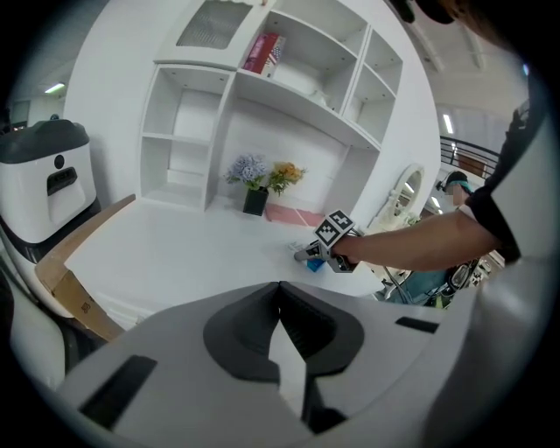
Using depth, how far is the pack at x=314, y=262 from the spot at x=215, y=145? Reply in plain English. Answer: My estimate is 52.0 cm.
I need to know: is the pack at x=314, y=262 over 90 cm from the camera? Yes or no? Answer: No
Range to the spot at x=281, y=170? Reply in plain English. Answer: About 52.8 cm from the camera.
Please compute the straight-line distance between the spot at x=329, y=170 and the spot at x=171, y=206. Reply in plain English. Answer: My estimate is 85.7 cm.
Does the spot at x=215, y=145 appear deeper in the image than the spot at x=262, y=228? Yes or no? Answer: No
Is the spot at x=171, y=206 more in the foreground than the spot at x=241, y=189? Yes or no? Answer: Yes
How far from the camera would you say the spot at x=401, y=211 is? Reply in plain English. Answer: Its depth is about 127.2 cm.
